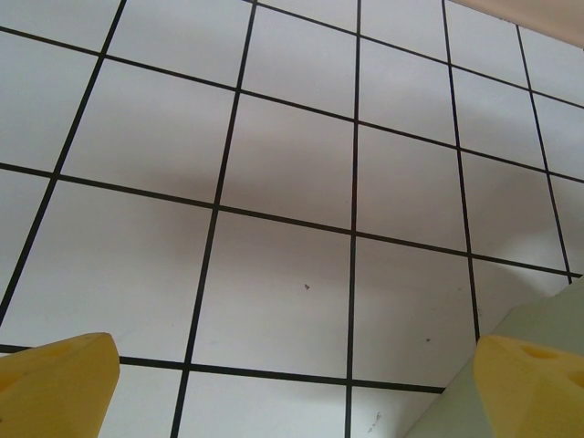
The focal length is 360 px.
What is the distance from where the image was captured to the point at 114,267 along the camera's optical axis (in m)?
0.212

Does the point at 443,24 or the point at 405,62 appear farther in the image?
the point at 443,24

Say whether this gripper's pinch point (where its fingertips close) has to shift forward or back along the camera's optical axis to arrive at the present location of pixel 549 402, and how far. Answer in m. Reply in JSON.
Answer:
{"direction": "back", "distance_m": 0.025}

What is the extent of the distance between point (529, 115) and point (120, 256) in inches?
15.74

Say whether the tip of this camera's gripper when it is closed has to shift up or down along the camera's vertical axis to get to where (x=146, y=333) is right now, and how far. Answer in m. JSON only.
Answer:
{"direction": "down", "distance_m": 0.030}

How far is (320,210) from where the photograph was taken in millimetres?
263

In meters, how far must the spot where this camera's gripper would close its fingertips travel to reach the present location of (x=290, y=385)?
0.137

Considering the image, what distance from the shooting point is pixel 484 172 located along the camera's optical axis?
1.051 ft

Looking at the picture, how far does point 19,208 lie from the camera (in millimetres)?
209

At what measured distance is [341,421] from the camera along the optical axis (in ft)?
0.707

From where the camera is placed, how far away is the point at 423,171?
30.2 centimetres

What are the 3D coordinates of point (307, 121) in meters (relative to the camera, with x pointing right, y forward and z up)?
(0.013, 0.287, 0.079)

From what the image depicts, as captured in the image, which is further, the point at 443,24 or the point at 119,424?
the point at 443,24

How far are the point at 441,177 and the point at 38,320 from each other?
301mm

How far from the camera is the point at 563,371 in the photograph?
0.234 feet

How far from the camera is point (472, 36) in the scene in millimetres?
387

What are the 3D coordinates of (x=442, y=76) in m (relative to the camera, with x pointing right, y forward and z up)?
(0.149, 0.351, 0.142)

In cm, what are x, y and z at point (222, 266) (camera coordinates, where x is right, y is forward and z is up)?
(-4.3, 22.9, -2.9)

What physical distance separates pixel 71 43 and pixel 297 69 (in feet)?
0.556

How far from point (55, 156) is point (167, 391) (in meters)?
0.159

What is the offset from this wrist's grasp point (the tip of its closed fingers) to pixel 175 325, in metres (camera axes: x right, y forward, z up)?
(-0.068, 0.116, -0.027)

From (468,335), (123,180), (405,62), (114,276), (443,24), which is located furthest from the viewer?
(443,24)

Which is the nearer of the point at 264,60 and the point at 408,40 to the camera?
the point at 264,60

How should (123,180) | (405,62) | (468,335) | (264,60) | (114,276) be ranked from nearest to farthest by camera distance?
(114,276), (123,180), (468,335), (264,60), (405,62)

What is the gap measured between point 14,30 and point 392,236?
306 mm

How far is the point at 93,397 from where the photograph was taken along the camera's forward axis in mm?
85

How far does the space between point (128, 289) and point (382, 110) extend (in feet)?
0.804
